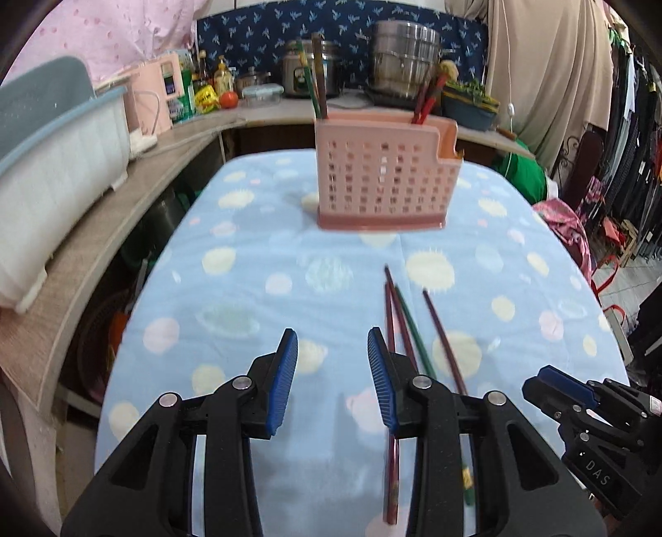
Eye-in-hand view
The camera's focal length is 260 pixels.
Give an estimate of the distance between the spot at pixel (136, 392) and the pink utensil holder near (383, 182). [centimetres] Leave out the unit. 35.8
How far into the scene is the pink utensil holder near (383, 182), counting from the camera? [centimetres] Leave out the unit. 28.5
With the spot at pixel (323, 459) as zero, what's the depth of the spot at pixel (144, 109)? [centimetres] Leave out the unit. 29.0
